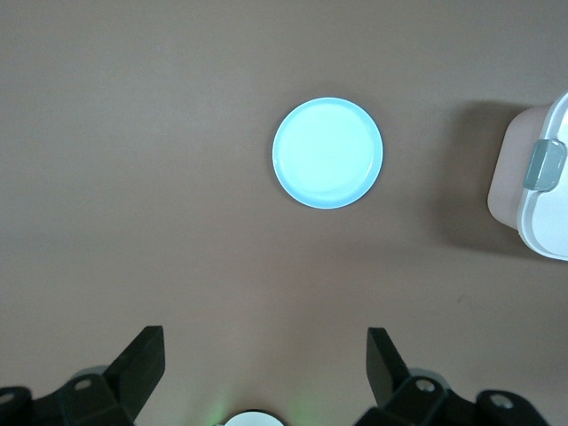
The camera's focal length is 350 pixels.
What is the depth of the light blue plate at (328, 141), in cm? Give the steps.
Actual size ≈ 18.3 cm
Edge pixels: (327, 98), (327, 208)
Apparent size = 208 - 98 = 110 px
Distance from the camera = focal length · actual size / apparent size = 350 · 18.3 / 110 = 58.2 cm
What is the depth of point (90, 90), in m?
0.589
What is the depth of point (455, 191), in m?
0.598
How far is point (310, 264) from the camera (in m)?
0.634
